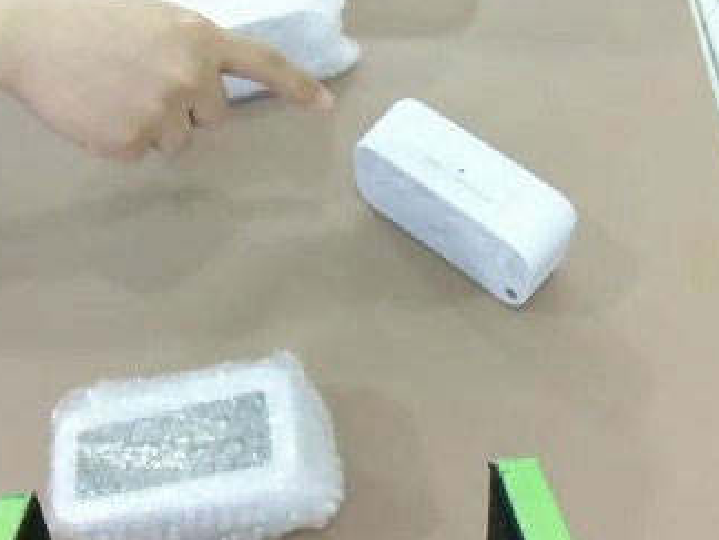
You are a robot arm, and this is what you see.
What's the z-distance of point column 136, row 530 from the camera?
38.4 cm
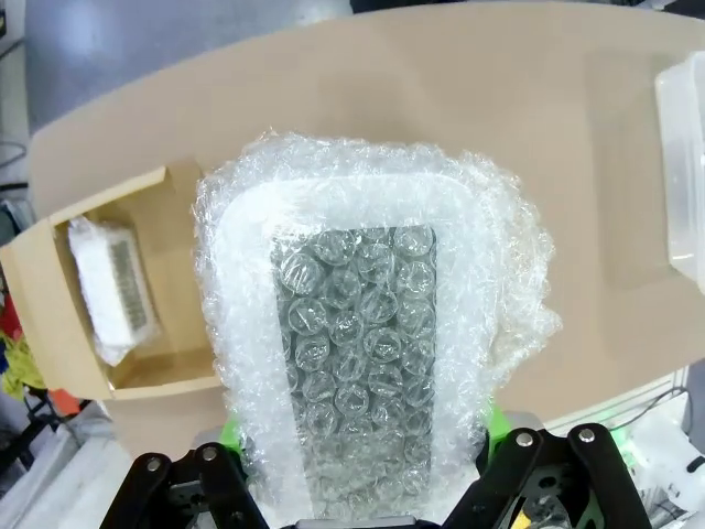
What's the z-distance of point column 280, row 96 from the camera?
42.7 cm
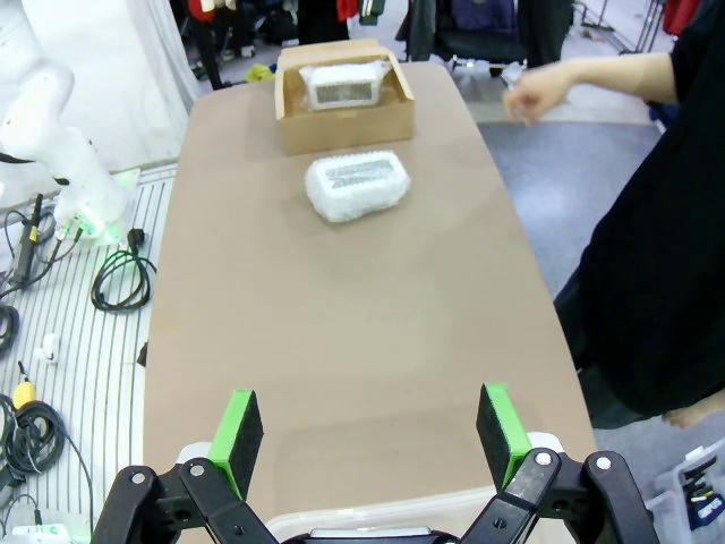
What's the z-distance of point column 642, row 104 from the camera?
232.7 cm
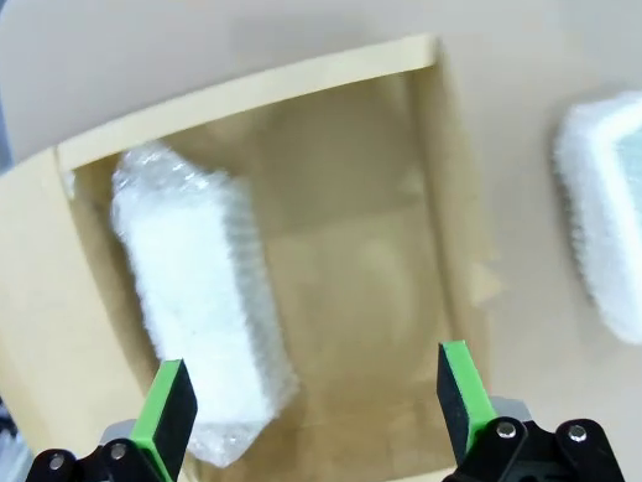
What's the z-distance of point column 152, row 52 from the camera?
25.8 cm
